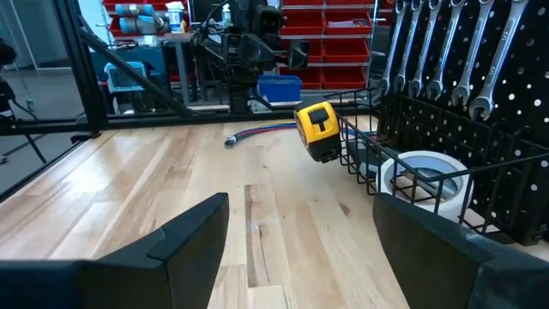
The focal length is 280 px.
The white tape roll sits 298 mm from the gripper's fingertips.
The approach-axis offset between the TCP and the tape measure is 279 mm.
